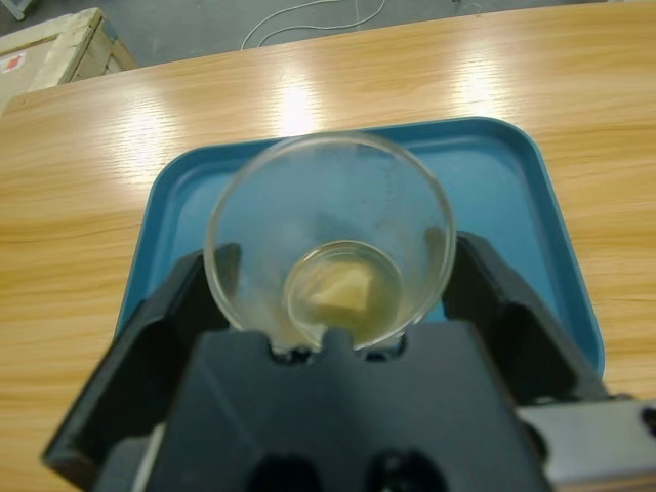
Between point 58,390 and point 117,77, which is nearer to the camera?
point 58,390

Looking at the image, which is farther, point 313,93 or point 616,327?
point 313,93

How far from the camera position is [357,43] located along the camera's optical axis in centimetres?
24.5

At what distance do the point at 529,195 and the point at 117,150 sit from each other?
0.969 feet

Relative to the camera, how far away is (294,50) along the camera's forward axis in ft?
0.829

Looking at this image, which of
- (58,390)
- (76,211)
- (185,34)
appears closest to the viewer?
(58,390)

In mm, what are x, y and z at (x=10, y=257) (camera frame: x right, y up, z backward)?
(-236, 6, -215)

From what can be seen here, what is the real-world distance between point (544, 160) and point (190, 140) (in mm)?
244

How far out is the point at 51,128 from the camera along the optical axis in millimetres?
263

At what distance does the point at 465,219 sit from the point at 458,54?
142 millimetres

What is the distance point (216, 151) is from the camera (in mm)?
209

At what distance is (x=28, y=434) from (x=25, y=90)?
0.738 metres

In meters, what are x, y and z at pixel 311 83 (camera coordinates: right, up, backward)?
(-0.019, 0.142, -0.236)

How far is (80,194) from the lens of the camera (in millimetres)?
228

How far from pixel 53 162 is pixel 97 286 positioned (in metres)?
0.136

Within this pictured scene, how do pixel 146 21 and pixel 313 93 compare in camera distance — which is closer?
pixel 313 93

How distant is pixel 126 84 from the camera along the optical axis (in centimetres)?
26.9

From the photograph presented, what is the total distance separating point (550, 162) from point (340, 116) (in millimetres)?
139

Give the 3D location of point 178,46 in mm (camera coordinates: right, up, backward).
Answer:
(-822, 1154, -1585)

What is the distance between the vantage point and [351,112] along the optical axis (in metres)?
0.219

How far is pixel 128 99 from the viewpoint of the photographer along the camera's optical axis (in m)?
0.261

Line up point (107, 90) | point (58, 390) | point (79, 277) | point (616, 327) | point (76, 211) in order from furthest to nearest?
point (107, 90) → point (76, 211) → point (79, 277) → point (58, 390) → point (616, 327)

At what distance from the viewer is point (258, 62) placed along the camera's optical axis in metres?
0.253
